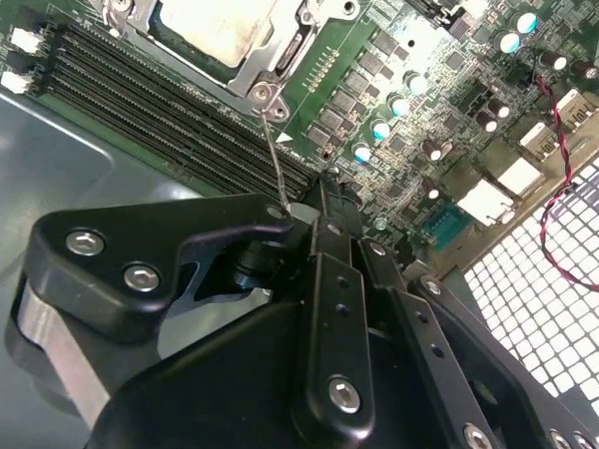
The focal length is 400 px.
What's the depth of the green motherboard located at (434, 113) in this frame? The green motherboard located at (434, 113) has a depth from the camera of 7.6 in.
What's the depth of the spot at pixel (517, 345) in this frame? The spot at pixel (517, 345) has a depth from the camera of 6.1 in.
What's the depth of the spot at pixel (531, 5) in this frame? The spot at pixel (531, 5) has a depth from the camera of 6.5 in.
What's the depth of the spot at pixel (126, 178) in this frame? The spot at pixel (126, 178) has a depth from the camera of 7.9 in.
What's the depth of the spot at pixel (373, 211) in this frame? The spot at pixel (373, 211) has a depth from the camera of 8.8 in.
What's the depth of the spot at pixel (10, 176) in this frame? The spot at pixel (10, 176) has a depth from the camera of 7.9 in.
